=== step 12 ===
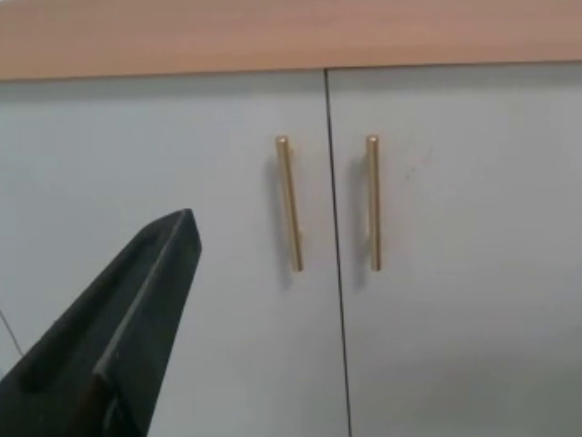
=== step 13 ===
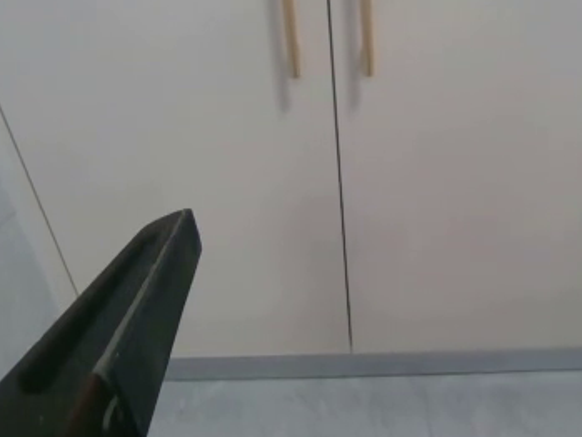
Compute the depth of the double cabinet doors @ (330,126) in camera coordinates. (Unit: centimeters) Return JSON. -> {"estimate_cm": 62.7}
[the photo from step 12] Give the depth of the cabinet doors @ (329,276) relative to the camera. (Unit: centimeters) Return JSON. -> {"estimate_cm": 55.8}
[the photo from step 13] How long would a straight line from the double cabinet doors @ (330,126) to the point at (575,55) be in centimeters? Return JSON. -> {"estimate_cm": 27.8}
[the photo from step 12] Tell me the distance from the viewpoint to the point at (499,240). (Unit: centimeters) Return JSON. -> {"estimate_cm": 51.3}
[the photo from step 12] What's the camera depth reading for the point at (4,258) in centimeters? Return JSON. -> {"estimate_cm": 58.6}
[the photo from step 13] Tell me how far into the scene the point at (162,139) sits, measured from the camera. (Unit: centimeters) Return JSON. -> {"estimate_cm": 65.8}
